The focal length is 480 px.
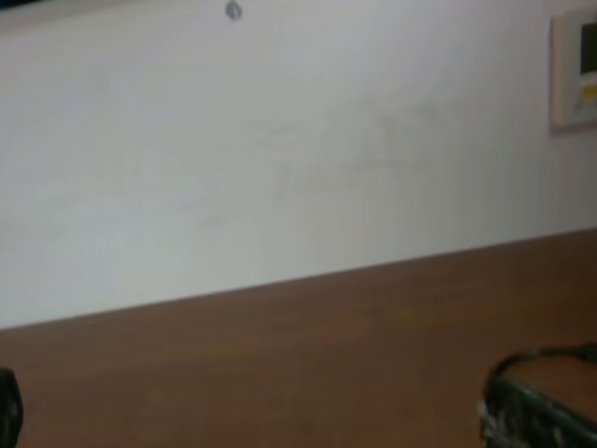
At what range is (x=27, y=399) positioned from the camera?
18.16 inches

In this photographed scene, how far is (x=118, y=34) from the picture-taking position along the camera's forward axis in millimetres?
514

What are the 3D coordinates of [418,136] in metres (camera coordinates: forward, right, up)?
(0.578, 0.141, 0.104)

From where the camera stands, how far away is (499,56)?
0.555m

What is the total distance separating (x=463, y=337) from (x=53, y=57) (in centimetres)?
52.8

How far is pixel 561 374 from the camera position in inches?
15.64

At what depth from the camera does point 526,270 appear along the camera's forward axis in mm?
558

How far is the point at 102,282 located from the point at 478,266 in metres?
0.474

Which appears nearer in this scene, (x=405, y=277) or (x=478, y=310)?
(x=478, y=310)

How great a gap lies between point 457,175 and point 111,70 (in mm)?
429

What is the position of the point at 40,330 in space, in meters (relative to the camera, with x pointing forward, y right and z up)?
(0.597, -0.342, -0.141)

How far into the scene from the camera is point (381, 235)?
61.7 cm

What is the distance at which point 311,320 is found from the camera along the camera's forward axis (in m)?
0.526

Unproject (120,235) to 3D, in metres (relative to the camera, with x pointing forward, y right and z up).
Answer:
(0.590, -0.228, -0.015)

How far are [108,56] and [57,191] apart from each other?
178 millimetres

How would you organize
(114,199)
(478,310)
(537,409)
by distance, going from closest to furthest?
(537,409) < (478,310) < (114,199)

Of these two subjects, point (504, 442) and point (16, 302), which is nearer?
point (504, 442)

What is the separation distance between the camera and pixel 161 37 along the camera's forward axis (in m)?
0.519

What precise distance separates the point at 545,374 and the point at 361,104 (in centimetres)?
33.2

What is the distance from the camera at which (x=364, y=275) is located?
0.608 meters

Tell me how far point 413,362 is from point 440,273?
0.175m

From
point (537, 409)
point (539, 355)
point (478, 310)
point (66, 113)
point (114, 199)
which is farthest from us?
point (114, 199)
